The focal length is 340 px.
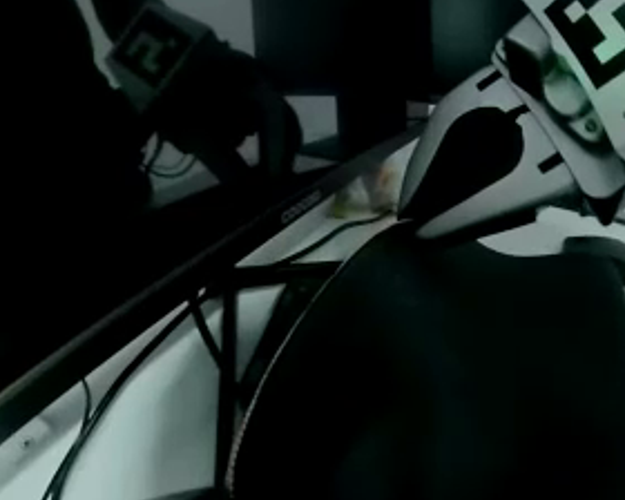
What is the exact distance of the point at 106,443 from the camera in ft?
0.556

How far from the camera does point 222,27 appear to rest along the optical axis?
0.440ft

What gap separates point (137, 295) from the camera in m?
0.125

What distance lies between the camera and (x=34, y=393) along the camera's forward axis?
8.7cm

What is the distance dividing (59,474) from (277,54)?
28.3cm

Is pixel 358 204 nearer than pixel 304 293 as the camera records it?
No

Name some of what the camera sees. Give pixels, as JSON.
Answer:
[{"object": "mat", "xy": [474, 407]}]

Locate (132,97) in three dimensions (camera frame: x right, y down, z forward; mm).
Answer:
(-60, -57, 107)

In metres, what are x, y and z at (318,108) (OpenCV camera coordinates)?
(0.005, -0.089, 0.214)

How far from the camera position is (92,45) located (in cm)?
8.9

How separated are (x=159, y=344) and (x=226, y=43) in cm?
22.1

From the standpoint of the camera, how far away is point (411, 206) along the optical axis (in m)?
0.218

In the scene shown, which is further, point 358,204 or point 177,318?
point 358,204

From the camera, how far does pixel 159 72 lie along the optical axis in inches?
4.49

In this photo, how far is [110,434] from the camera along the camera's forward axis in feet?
0.578

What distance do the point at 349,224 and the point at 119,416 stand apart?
34.5 cm

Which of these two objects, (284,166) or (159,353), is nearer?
(284,166)

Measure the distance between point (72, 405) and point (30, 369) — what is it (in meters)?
0.150
